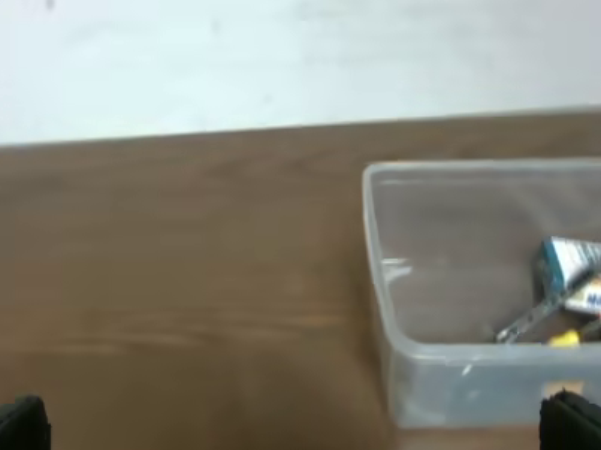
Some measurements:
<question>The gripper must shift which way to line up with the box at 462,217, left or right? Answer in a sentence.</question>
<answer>Aligning the TCP with the box at 462,217 requires a shift to the right.</answer>
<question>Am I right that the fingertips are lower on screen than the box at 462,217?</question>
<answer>Yes.</answer>
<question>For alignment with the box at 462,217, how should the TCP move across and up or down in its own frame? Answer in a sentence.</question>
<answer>It's 13.7 centimeters right and 9.4 centimeters down in the gripper's frame.</answer>
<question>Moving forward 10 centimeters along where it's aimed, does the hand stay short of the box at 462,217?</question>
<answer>Yes</answer>
